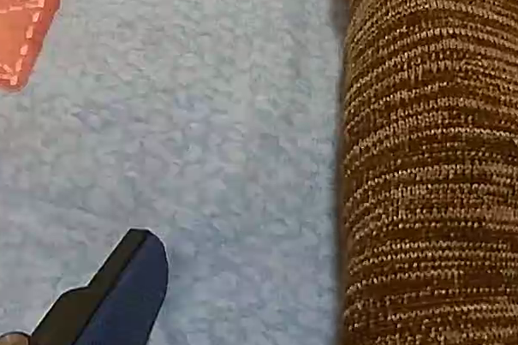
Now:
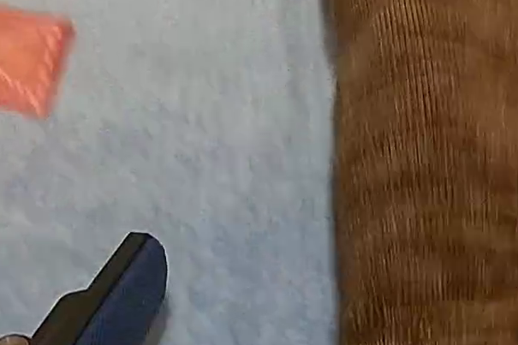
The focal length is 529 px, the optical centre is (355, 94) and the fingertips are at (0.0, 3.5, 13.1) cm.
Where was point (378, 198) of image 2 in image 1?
[385, 182]
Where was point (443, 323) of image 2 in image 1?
[458, 327]
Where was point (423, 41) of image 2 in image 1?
[437, 4]
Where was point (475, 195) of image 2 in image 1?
[498, 177]
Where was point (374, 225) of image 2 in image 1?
[379, 213]
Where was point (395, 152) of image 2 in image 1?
[404, 129]
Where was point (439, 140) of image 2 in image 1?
[455, 114]
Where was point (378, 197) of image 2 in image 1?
[385, 181]
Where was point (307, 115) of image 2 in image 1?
[310, 92]
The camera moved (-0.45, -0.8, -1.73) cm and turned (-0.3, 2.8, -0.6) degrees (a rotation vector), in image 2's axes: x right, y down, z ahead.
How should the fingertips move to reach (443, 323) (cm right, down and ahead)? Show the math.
In image 1: (458, 327)
Lens distortion: too large to triangulate
Depth ~ 11.3 cm
Right of the camera ~ 2.0 cm
Down from the camera ~ 5.3 cm
From the fingertips = (right, down, depth) - fingertips = (2.0, 5.3, 11.3) - (0.0, 3.5, 13.1) = (2.0, 1.8, -1.8) cm
Is that point where the fingertips would close? maybe
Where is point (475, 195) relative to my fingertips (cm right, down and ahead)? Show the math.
In image 1: (498, 177)
Lens distortion: too large to triangulate
Depth ~ 13.6 cm
Right of the camera ~ 3.2 cm
Down from the camera ~ 2.7 cm
From the fingertips = (right, down, depth) - fingertips = (3.2, 2.7, 13.6) - (0.0, 3.5, 13.1) = (3.2, -0.8, 0.5) cm
Is that point where the fingertips would close? maybe
